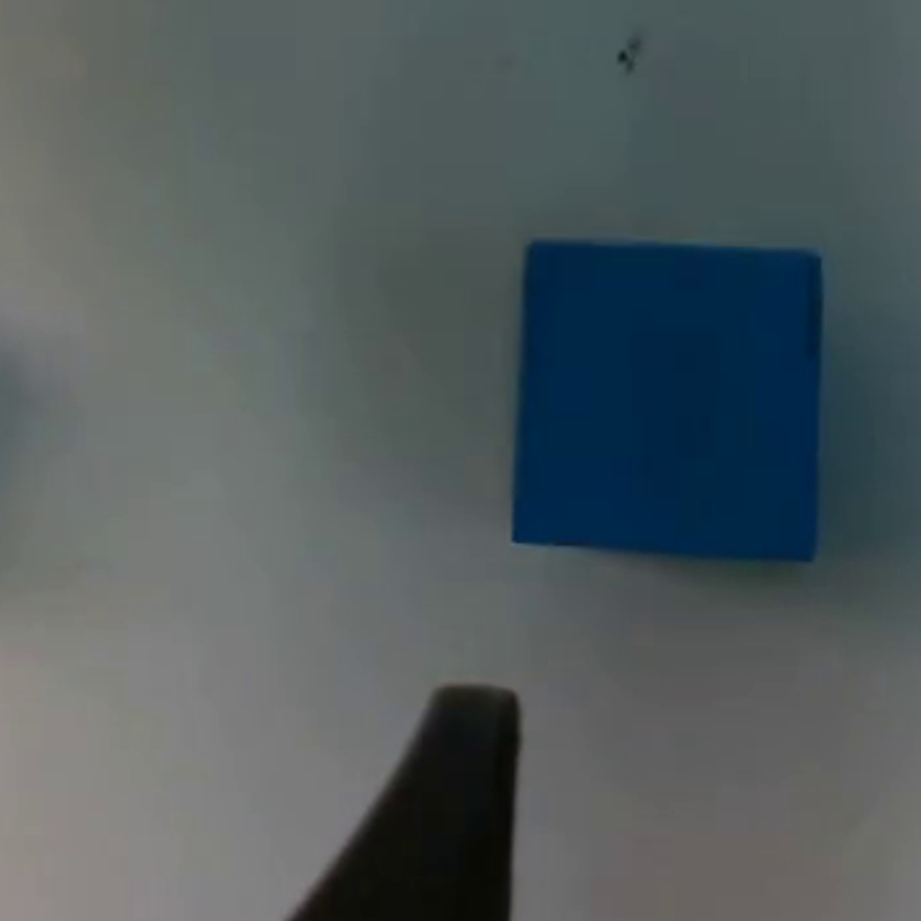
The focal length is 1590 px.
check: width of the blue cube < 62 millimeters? Yes
